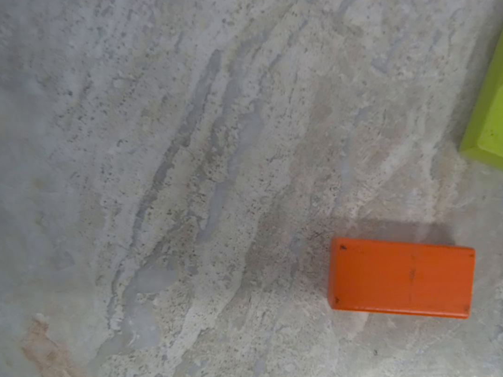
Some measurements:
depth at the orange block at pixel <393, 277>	5.2 inches
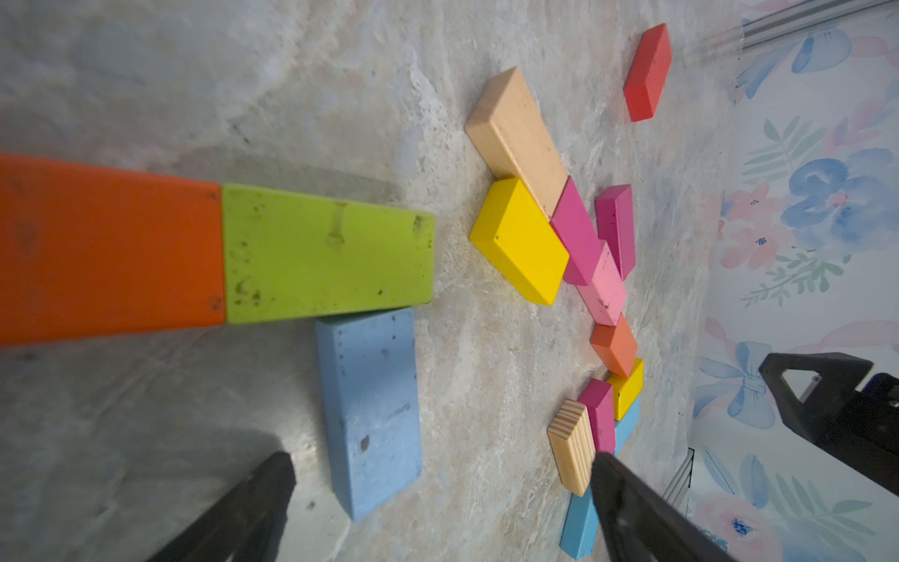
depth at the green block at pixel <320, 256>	3.1 inches
